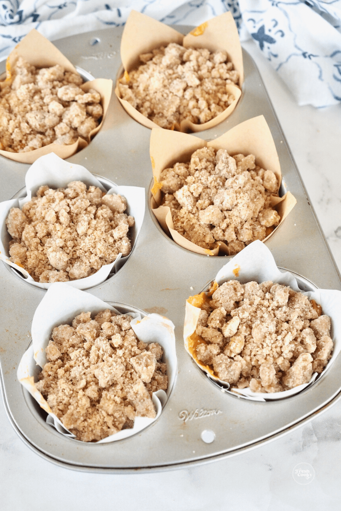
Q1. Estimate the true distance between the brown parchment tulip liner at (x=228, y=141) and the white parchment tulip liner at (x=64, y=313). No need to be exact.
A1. Straight line: 161 mm.

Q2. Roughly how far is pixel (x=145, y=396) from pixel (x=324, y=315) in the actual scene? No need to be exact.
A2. Approximately 120 mm.

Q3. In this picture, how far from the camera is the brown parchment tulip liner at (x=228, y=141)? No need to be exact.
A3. Approximately 472 mm.

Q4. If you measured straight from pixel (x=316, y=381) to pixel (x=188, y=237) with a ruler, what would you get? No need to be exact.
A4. I get 122 mm.

